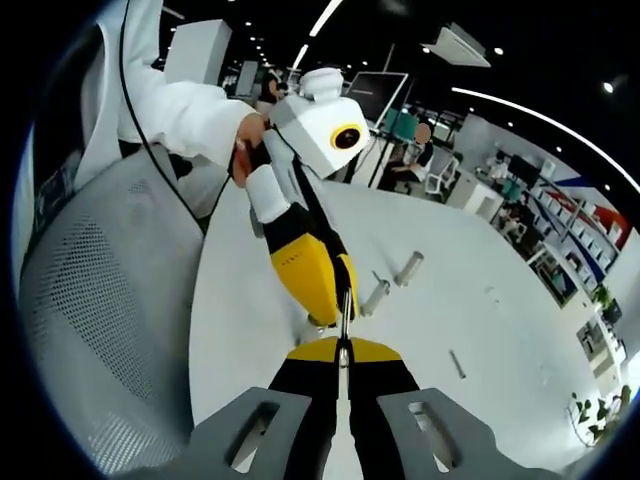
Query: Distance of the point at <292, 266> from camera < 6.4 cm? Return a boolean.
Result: false
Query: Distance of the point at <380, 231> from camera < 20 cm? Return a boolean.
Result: false
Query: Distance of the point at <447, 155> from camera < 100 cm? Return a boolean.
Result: false
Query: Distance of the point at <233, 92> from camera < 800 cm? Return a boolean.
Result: true
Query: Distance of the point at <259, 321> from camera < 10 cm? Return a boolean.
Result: false
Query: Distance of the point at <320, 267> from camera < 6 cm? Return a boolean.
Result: false
